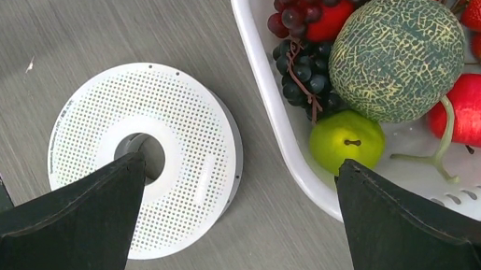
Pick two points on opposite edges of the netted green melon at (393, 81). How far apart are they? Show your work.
Actual size ≈ 10.1 cm
Endpoints: (330, 76), (451, 87)
Size in pixels = √((451 - 330)² + (87 - 76)²) = 121 px
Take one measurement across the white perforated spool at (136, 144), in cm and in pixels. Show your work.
Actual size ≈ 19.7 cm
Endpoints: (76, 91), (219, 217)
Size in pixels = √((219 - 76)² + (217 - 91)²) = 191 px
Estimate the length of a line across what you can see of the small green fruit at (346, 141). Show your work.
Actual size ≈ 7.5 cm
Endpoints: (309, 149), (384, 135)
Size in pixels = √((384 - 309)² + (149 - 135)²) = 76 px
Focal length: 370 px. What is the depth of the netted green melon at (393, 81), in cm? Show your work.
Distance = focal length × actual size / size in pixels = 370 × 10.1 / 121 = 30.9 cm
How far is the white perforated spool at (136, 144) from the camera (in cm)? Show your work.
Distance = focal length × actual size / size in pixels = 370 × 19.7 / 191 = 38.2 cm
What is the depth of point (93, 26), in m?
0.455
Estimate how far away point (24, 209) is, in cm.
8.8
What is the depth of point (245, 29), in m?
0.289
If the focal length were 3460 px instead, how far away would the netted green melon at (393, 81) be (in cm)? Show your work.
Distance = focal length × actual size / size in pixels = 3460 × 10.1 / 121 = 288.8 cm
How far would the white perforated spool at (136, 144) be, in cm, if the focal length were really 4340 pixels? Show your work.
Distance = focal length × actual size / size in pixels = 4340 × 19.7 / 191 = 447.6 cm
